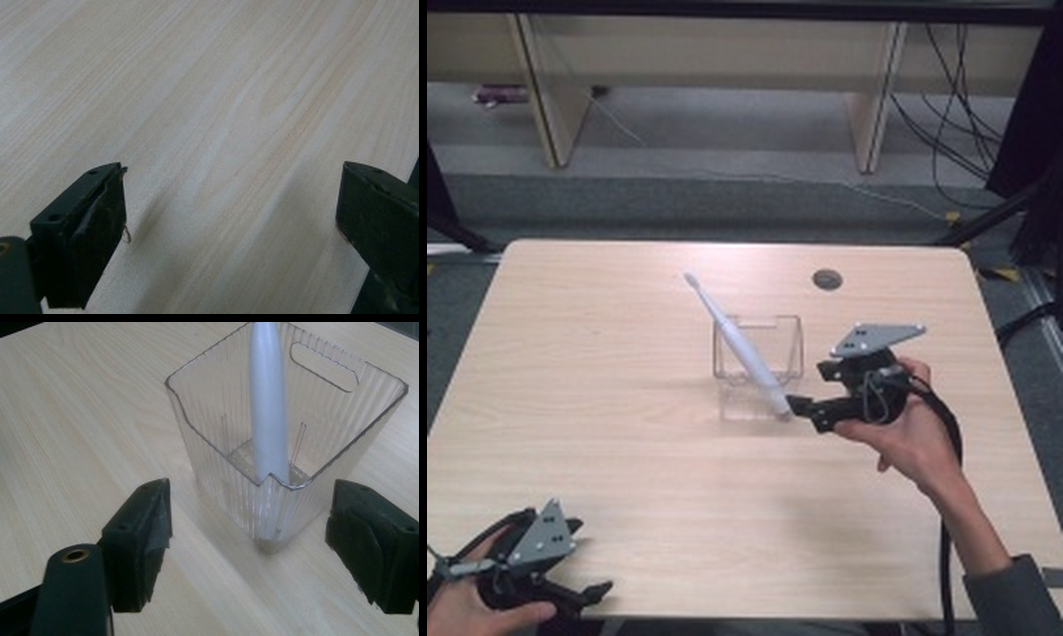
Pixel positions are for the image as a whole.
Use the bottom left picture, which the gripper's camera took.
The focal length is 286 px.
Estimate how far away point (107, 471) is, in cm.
27.1
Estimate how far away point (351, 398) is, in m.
0.180
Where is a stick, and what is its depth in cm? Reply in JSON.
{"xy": [271, 407], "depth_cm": 17.8}
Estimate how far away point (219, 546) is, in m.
0.227
